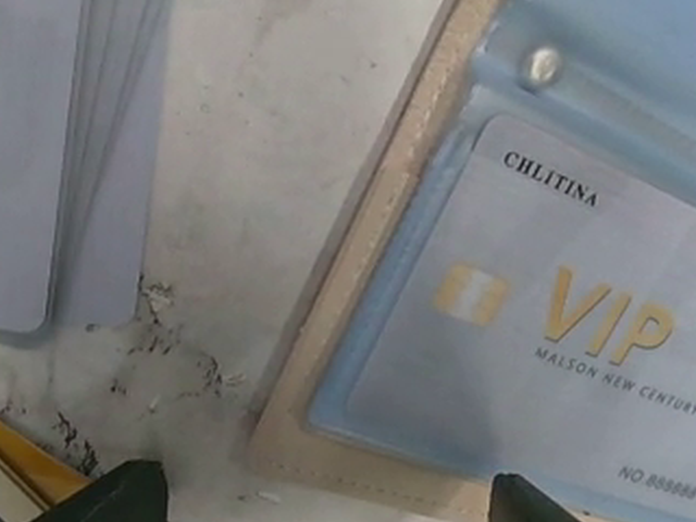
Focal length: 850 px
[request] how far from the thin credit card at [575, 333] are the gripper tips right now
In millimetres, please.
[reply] 52 mm
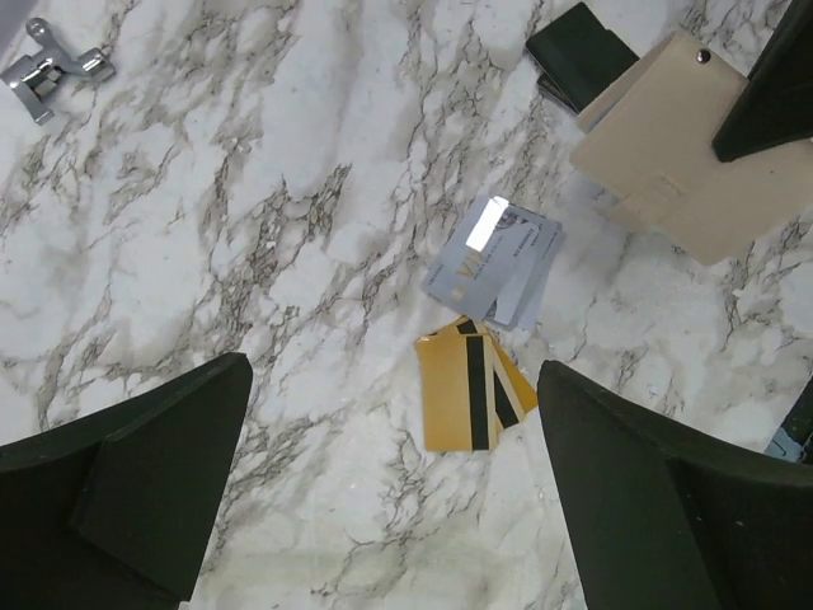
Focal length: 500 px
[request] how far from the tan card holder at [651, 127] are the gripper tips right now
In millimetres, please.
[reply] 195 mm
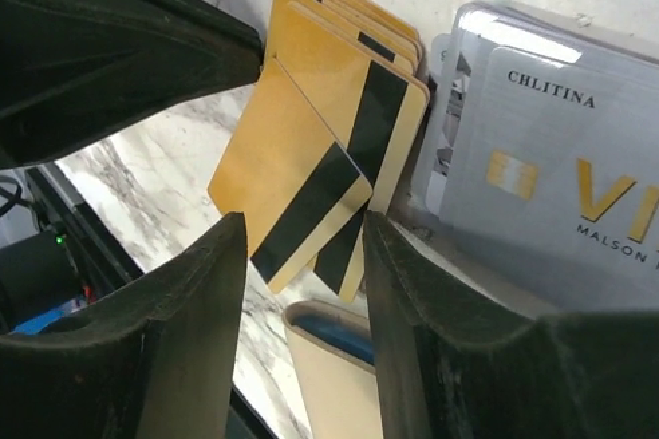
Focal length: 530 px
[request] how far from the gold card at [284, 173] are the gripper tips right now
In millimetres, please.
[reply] 32 mm
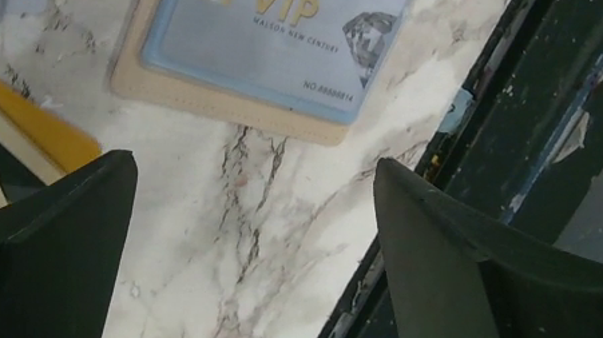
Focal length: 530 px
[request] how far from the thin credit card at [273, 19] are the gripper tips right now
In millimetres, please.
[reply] 62 mm
